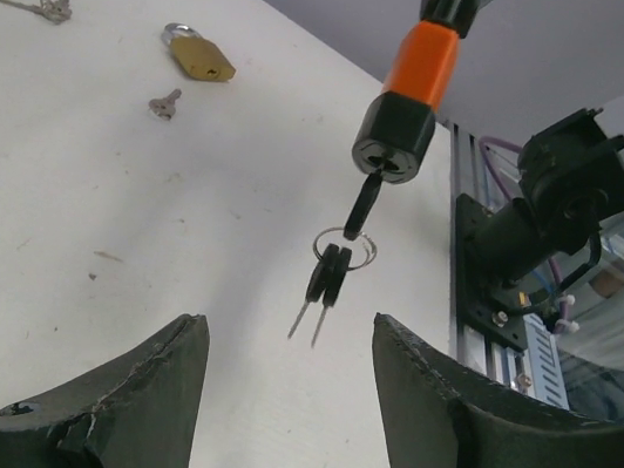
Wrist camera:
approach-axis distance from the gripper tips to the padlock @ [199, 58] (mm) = 311
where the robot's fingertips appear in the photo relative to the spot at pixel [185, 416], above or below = above
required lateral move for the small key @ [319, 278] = right
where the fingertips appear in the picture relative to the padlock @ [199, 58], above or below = below
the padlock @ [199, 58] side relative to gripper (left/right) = left
